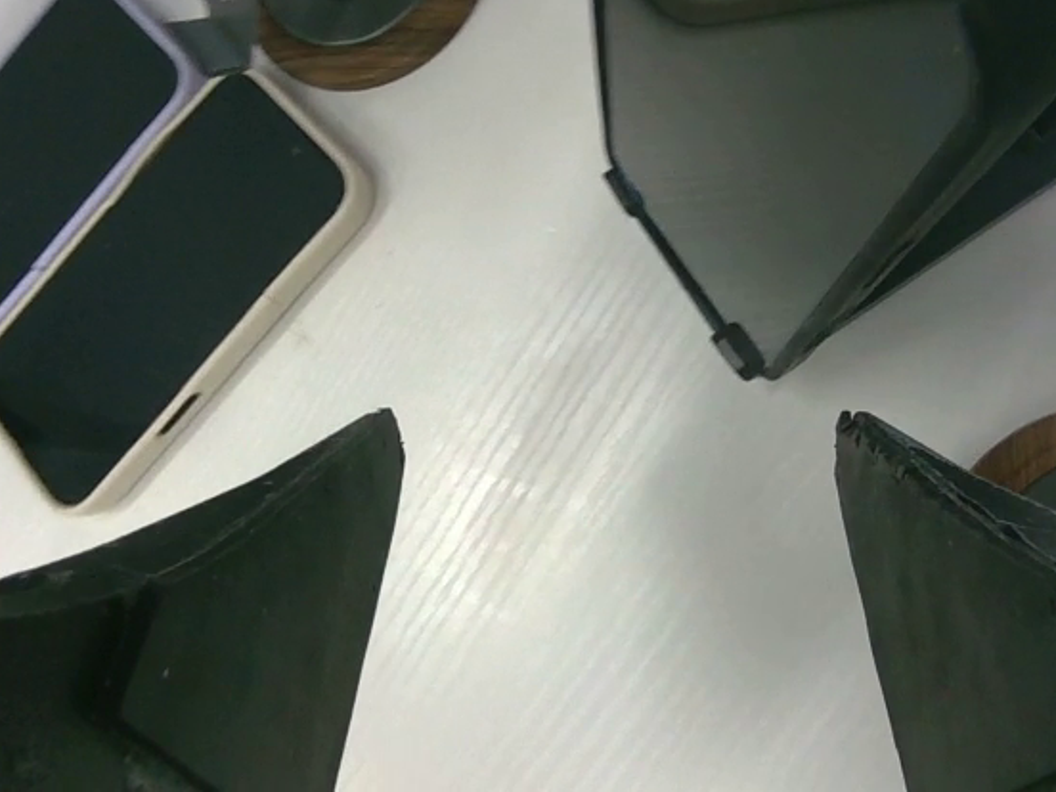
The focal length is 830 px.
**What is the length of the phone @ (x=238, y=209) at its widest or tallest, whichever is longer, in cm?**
about 14.7 cm

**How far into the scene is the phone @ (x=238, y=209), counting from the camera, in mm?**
about 264 mm

